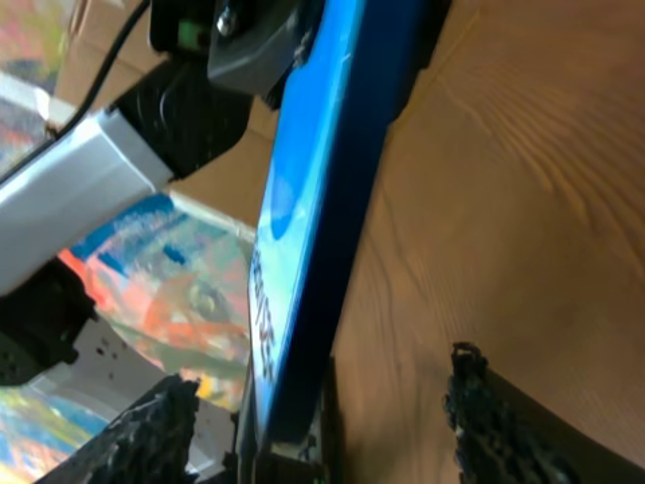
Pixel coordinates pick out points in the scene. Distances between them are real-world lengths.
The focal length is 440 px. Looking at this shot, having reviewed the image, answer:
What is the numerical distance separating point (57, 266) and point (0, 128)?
698 mm

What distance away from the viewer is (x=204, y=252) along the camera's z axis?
0.997 m

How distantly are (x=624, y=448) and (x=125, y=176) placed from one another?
345mm

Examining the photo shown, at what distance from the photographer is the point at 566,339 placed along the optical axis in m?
0.343

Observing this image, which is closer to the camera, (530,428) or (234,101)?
(530,428)

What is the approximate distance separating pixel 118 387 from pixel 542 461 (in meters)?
0.395

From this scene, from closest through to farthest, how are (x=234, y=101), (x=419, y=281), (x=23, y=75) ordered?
(x=234, y=101)
(x=419, y=281)
(x=23, y=75)

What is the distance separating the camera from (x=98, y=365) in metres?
0.367

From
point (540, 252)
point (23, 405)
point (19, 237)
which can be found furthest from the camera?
point (23, 405)

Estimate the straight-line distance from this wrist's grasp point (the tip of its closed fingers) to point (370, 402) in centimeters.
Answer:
47.4

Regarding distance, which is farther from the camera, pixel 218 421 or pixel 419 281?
pixel 419 281

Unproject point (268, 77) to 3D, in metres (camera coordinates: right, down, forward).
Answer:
(-0.015, -0.045, 0.119)

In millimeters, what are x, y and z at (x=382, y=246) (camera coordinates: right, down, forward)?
(92, 7, 685)

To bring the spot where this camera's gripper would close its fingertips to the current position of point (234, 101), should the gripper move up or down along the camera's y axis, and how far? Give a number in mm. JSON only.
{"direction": "up", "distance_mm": 110}

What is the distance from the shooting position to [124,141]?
23.9cm

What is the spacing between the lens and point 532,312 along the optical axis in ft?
1.253

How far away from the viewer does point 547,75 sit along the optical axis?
504 millimetres

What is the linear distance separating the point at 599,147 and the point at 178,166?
36.3 centimetres

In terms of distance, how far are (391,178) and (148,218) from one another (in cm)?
53.9

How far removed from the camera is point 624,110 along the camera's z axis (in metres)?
0.388

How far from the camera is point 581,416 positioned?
12.11 inches

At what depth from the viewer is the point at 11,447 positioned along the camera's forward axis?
1.380m

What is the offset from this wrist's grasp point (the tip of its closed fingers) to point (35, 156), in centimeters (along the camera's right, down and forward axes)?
(-17.3, -8.7, 16.6)

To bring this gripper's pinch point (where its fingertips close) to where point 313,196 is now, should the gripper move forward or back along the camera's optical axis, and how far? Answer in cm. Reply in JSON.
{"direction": "back", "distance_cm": 3.8}

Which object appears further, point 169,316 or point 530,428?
point 169,316

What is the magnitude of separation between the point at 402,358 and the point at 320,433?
146 millimetres

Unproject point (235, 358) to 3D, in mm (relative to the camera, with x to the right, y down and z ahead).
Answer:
(-236, 315, 1177)
